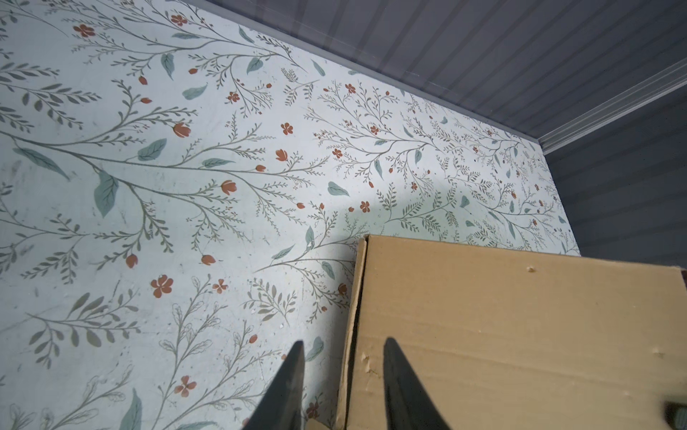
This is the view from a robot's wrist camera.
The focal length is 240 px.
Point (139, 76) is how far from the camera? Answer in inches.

about 10.0 in

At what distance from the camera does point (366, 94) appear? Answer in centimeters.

about 41.1 cm

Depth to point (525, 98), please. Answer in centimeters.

about 57.2 cm

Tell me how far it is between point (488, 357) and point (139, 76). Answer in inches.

about 17.1 in

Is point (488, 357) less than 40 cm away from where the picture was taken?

yep

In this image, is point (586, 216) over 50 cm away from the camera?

yep

